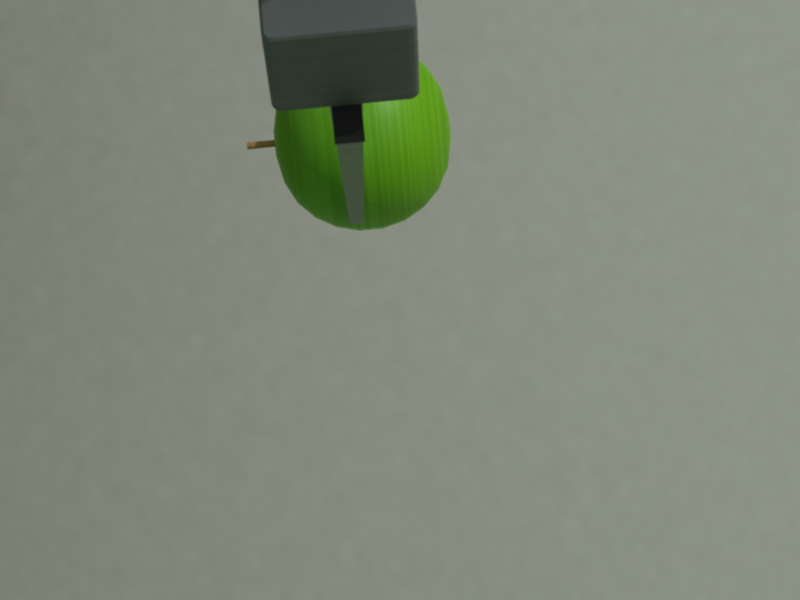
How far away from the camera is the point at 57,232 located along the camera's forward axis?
6.113ft

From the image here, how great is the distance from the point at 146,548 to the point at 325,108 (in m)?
0.925

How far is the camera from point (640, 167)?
187.8 centimetres

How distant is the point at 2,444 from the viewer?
180.2 centimetres

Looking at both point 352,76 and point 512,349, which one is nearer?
point 352,76

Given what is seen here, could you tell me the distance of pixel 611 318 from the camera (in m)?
1.833

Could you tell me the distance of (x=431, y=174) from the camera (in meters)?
0.906

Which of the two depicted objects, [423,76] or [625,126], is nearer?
[423,76]

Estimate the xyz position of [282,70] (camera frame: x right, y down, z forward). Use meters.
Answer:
(-0.035, -0.068, 0.757)

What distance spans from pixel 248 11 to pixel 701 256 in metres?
0.391

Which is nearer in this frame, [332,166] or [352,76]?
[352,76]

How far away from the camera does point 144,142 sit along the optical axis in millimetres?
1890

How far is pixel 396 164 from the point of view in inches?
35.18

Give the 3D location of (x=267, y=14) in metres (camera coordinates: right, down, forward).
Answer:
(-0.039, -0.083, 0.743)

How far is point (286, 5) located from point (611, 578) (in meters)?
1.069

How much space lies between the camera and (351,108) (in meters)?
0.781

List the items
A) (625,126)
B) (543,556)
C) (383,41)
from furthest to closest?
1. (625,126)
2. (543,556)
3. (383,41)

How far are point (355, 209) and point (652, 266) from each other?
979 mm

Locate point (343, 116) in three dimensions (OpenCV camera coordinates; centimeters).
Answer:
(-1.7, -5.6, 78.0)

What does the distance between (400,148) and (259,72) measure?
103.1 centimetres

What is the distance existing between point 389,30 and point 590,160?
1149mm

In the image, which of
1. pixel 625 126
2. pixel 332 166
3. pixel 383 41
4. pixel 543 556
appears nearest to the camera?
pixel 383 41

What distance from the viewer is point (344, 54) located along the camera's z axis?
75.1 centimetres
